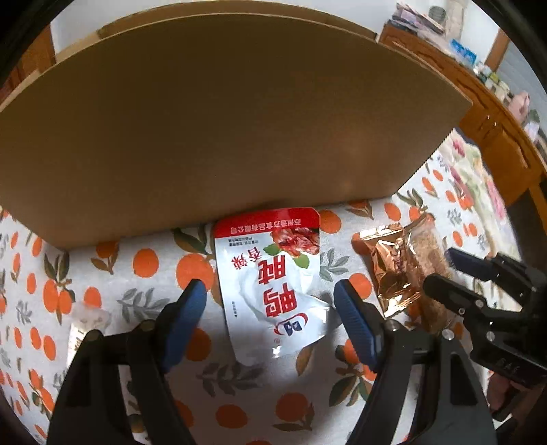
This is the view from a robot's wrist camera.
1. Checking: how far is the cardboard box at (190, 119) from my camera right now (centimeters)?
6.1 centimeters.
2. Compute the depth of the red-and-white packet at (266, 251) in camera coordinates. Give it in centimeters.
12.8 centimeters.
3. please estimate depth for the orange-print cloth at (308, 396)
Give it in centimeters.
9.8 centimeters.
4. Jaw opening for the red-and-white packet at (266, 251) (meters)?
0.057 meters.
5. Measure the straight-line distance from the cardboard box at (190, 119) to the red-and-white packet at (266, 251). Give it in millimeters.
88 millimeters.
